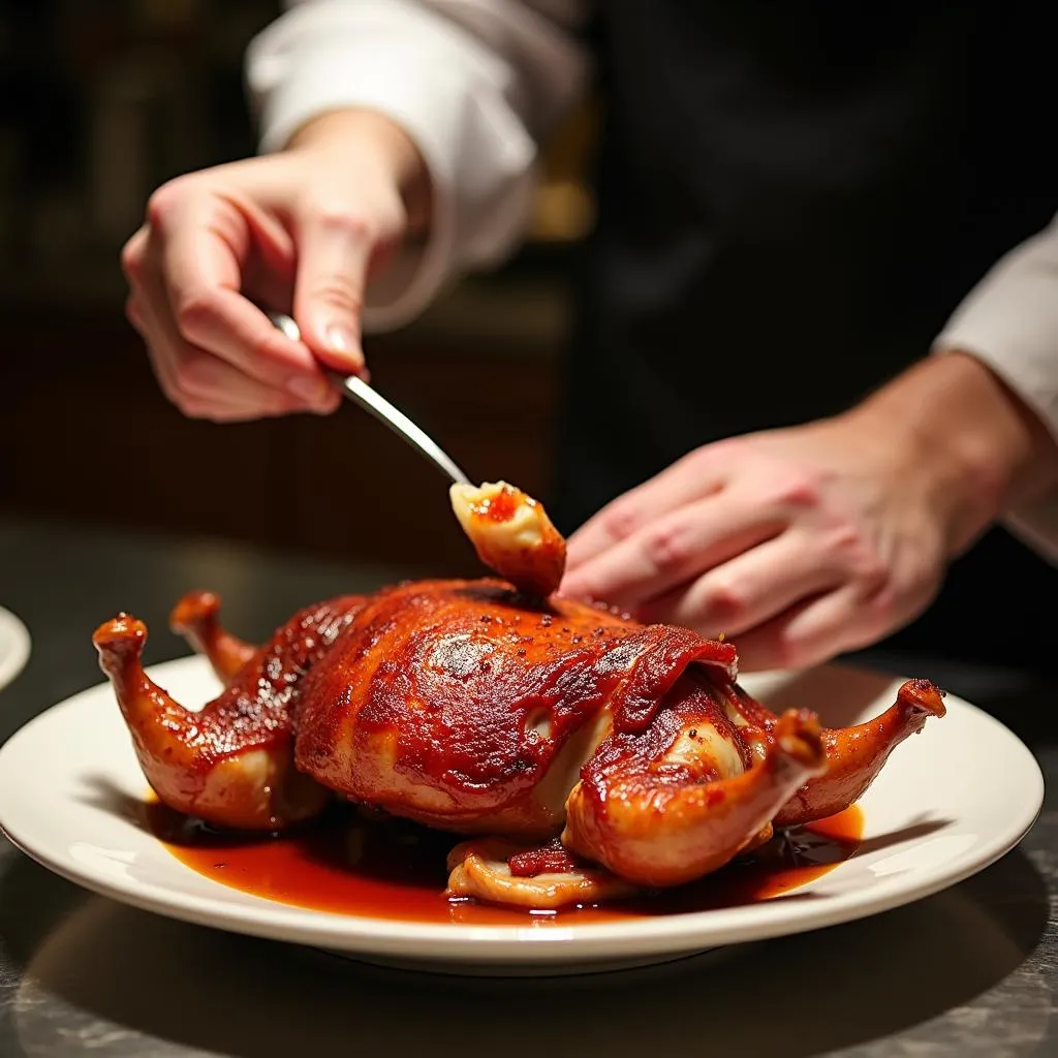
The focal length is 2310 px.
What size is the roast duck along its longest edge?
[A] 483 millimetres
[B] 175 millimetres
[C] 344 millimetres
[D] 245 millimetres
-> D
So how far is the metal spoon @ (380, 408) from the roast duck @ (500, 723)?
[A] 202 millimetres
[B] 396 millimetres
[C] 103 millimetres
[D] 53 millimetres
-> A
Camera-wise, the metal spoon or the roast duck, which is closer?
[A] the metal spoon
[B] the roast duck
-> B
